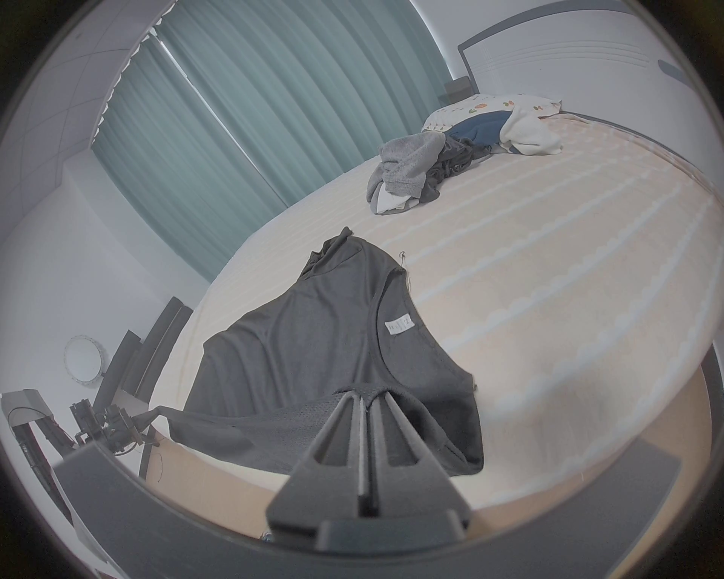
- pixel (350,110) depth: 1.108 m
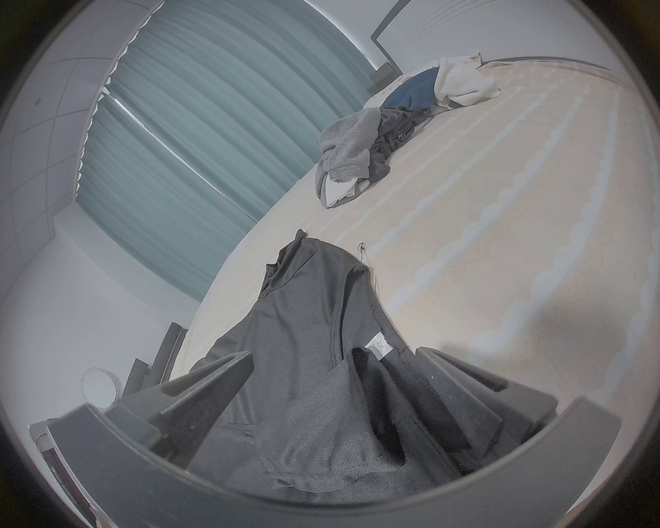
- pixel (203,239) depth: 1.694 m
